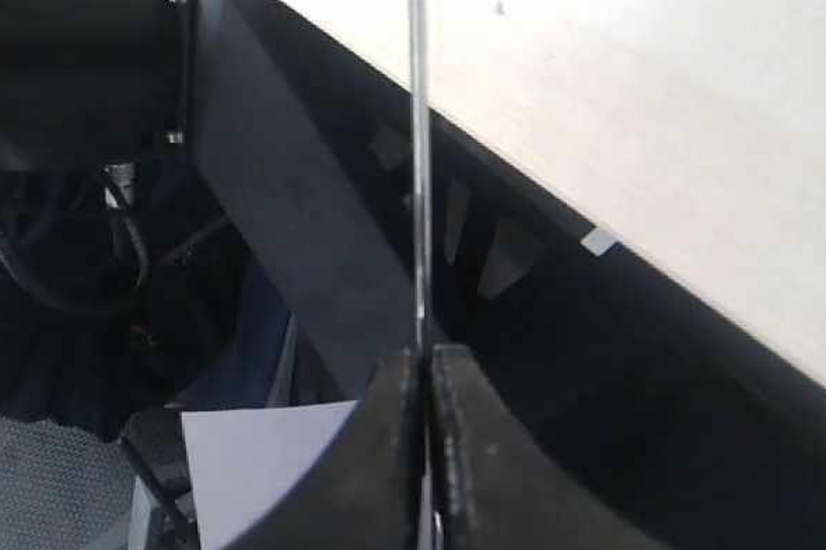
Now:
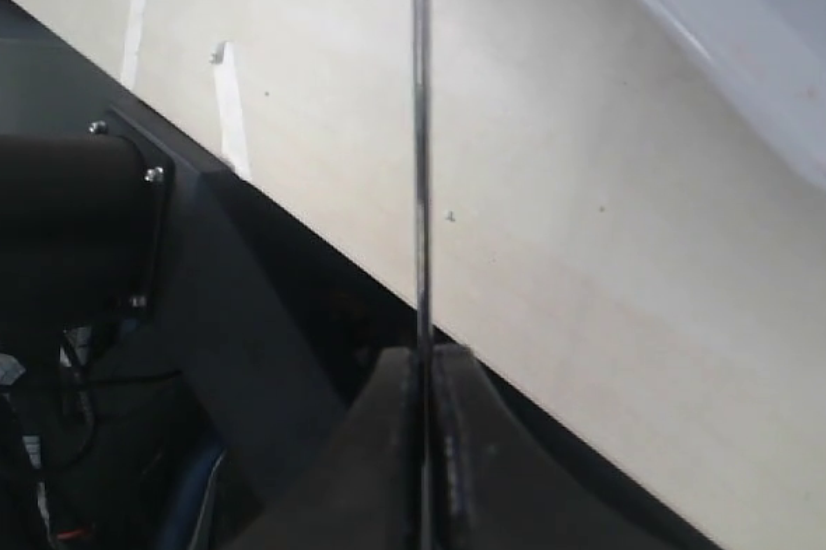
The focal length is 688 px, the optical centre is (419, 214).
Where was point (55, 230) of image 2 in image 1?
[76, 56]
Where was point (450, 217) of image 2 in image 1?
[498, 9]
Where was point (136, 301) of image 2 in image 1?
[173, 137]
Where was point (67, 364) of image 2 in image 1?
[114, 205]
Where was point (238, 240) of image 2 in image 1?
[270, 65]
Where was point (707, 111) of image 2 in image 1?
out of view
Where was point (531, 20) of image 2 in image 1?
out of view
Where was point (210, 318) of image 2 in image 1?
[249, 154]
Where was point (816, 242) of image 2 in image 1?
out of view
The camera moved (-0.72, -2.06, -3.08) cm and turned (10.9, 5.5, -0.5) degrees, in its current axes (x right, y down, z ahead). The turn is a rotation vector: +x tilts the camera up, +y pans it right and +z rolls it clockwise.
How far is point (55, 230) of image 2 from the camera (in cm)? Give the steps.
Match in image 1: (76, 56)
Lens distortion: small
With the camera's turn undone = (76, 56) rotated by (-10.9, -5.5, 0.5) degrees = (0, 182)
Disparity in x = 0 - 55 = -55 px
Pixels from centre = 0 - 419 = -419 px
Depth = (focal length * move right - pixels from centre * move ahead) / disparity = (688 * (-0.72) - (-419) * (-3.08)) / (-55) = (-495.36 - 1290.52) / (-55) = -1785.88 / (-55) = 32.5 cm
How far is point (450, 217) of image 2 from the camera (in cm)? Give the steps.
Match in image 1: (498, 9)
Lens distortion: small
With the camera's turn undone = (498, 9) rotated by (-10.9, -5.5, 0.5) degrees = (431, 147)
Disparity in y = 147 - 217 = -70 px
Pixels from centre = 147 - 214 = -67 px
Depth = (focal length * move down - pixels from centre * move ahead) / disparity = (688 * (-2.06) - (-67) * (-3.08)) / (-70) = (-1417.28 - 206.36) / (-70) = -1623.64 / (-70) = 23.2 cm
